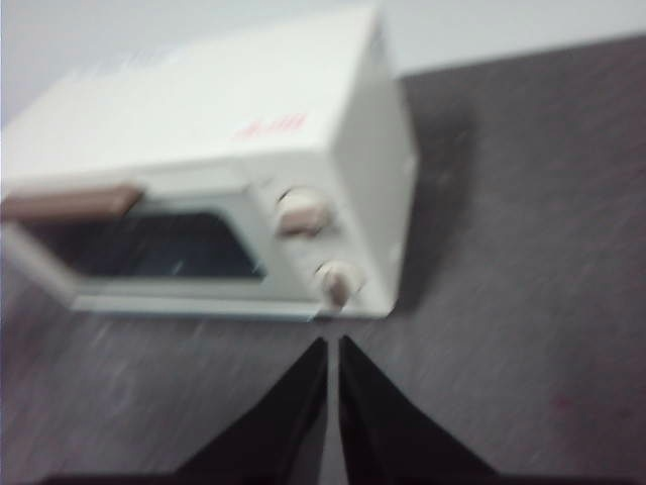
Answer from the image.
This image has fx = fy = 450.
How far must the end effector move forward until its tips are level with the oven at (232, 192)?
Options: 8.7 centimeters | 19.0 centimeters
19.0 centimeters
lateral offset of the oven at (232, 192) from the gripper fingers?
Options: left by 6.6 centimeters | right by 6.6 centimeters
left by 6.6 centimeters
